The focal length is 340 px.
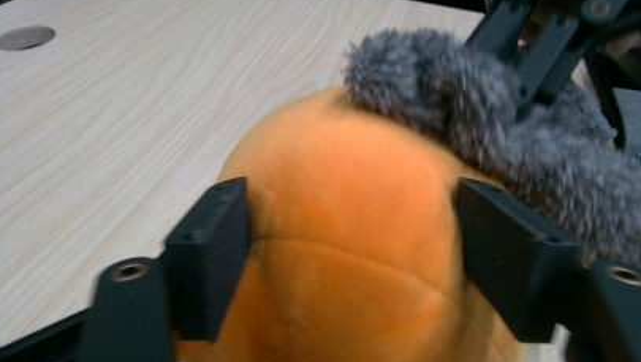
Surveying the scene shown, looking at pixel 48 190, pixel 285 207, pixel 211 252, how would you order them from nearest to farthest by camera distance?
pixel 211 252
pixel 285 207
pixel 48 190

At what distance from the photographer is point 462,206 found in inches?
3.42

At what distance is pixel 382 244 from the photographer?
81mm

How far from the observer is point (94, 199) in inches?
8.13

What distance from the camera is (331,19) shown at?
0.374 metres

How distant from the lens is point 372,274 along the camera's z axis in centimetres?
8.0

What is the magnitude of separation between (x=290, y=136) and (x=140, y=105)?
226 millimetres

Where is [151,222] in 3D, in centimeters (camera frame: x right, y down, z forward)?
(-9.7, 2.4, 19.7)

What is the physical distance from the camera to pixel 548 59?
0.102 meters

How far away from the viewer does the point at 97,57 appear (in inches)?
12.15

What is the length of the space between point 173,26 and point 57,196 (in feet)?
0.731

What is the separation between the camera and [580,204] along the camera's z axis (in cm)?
10.5

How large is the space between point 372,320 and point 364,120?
5.5 centimetres

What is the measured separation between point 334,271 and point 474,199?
3.7cm

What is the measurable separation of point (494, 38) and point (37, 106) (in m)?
0.313

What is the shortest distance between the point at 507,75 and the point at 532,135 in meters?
0.022

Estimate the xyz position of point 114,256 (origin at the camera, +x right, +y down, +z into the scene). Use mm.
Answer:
(-110, 41, 182)

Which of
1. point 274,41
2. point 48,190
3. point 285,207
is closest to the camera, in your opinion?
point 285,207

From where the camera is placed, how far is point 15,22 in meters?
0.346

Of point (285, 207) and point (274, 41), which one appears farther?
point (274, 41)

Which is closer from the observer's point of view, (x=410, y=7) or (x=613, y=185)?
(x=613, y=185)

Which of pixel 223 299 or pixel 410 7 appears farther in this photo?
pixel 410 7

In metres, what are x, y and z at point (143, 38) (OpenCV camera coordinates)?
(-0.174, -0.139, 0.333)
